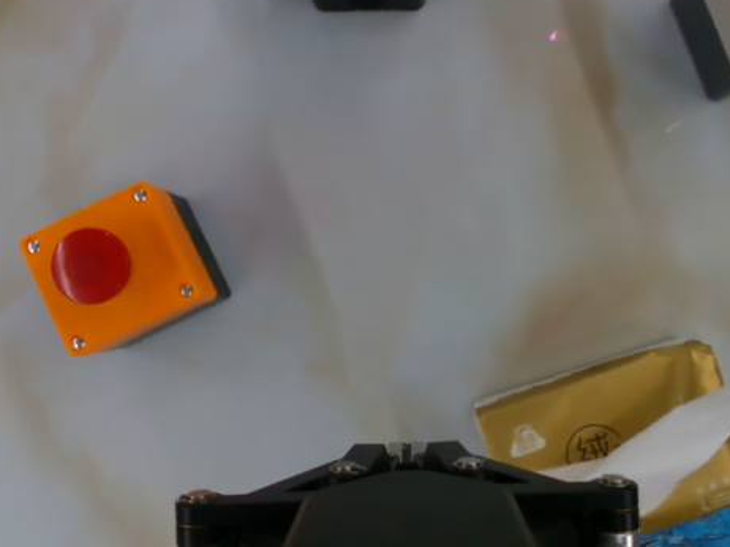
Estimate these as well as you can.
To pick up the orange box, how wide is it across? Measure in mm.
The breadth of the orange box is about 91 mm.
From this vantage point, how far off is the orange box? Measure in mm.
The camera is separated from the orange box by 370 mm.
